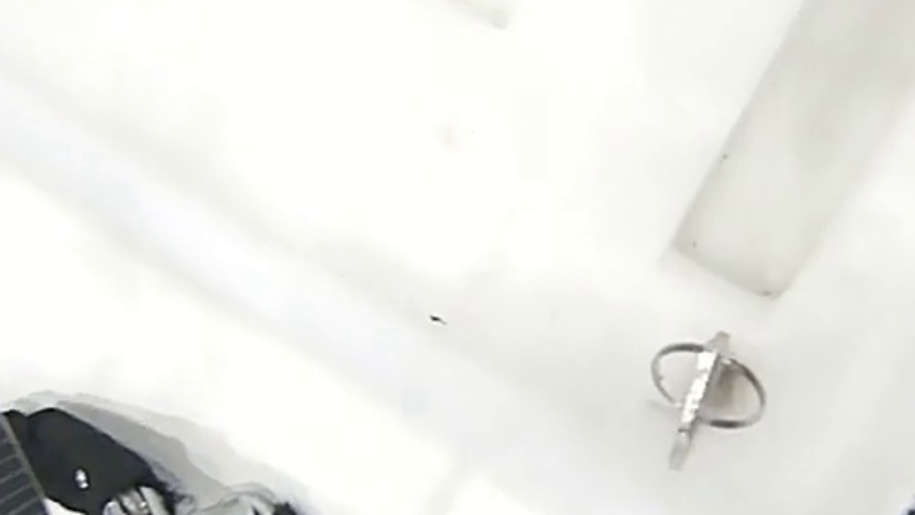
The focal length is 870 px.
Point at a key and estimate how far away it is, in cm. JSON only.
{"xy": [706, 390], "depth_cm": 16.5}
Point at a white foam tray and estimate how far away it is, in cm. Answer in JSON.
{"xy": [233, 159], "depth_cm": 19.8}
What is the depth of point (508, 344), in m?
0.180
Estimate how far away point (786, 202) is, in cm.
15.4
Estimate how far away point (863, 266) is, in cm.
14.9
